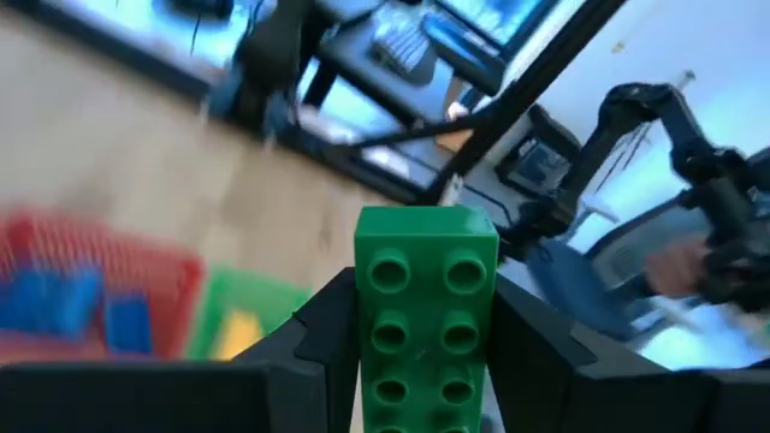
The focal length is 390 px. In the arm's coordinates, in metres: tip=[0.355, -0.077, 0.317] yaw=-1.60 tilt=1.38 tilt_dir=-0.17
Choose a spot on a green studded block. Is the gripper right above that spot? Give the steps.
Green studded block: at (424, 315)
Where the gripper would land: (424, 288)
Gap right in the image ≈ -0.007 m
Gap up in the image ≈ -0.018 m
Image right, in the arm's axes = (cos(yaw), sin(yaw)) = (cos(-1.60), sin(-1.60)) = (-0.029, -1.000)
Image up, in the arm's axes = (-sin(yaw), cos(yaw)) = (1.000, -0.029)
Move = gap right × image right + gap up × image up = -0.007 × (-0.029, -1.000) + (-0.018) × (1.000, -0.029) = (-0.018, 0.008) m
New position = tip + move = (0.355, -0.077) + (-0.018, 0.008) = (0.337, -0.069) m
Length of the move = √((-0.018)² + 0.008²) = 0.01970 m
Lined up (within 0.02 m)? 0.01970 < 0.02, so yes
